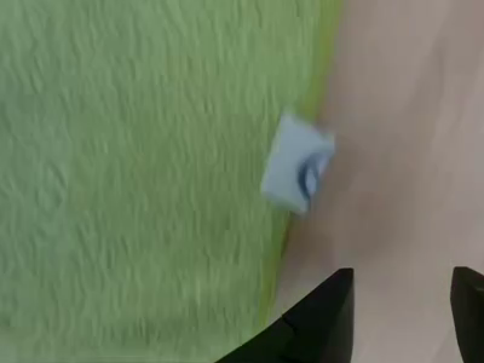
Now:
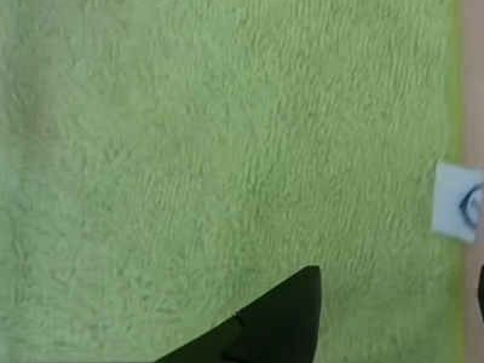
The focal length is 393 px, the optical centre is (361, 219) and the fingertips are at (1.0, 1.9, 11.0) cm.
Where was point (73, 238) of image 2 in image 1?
out of view
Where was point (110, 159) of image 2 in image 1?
out of view
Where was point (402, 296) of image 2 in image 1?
[208, 257]
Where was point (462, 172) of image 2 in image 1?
[311, 135]
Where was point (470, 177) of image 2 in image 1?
[317, 143]
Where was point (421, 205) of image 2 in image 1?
[254, 158]
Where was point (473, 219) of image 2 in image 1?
[311, 189]
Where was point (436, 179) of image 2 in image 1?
[278, 133]
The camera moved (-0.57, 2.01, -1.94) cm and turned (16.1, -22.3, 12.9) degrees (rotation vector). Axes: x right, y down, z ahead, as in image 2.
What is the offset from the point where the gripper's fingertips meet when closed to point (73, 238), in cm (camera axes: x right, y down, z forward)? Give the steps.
In image 1: out of view, so can't triangulate
Depth by eye ≈ 12.9 cm
Right of the camera = (x - centre x) * depth / focal length = (73 - 361) * 12.9 / 393 = -9.5 cm
Down from the camera = (y - centre y) * depth / focal length = (238 - 219) * 12.9 / 393 = 0.6 cm
From the fingertips = (right, down, depth) - fingertips = (-9.5, 0.6, 12.9) - (1.0, 1.9, 11.0) = (-10.5, -1.3, 1.9) cm
Would the fingertips close on that exact spot? no
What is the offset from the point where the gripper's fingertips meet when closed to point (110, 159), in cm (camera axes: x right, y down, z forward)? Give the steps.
In image 1: out of view, so can't triangulate
Depth by eye ≈ 12.9 cm
Right of the camera = (x - centre x) * depth / focal length = (110 - 361) * 12.9 / 393 = -8.2 cm
Down from the camera = (y - centre y) * depth / focal length = (159 - 219) * 12.9 / 393 = -2.0 cm
From the fingertips = (right, down, depth) - fingertips = (-8.2, -2.0, 12.9) - (1.0, 1.9, 11.0) = (-9.2, -3.9, 1.9) cm
Would the fingertips close on that exact spot? no
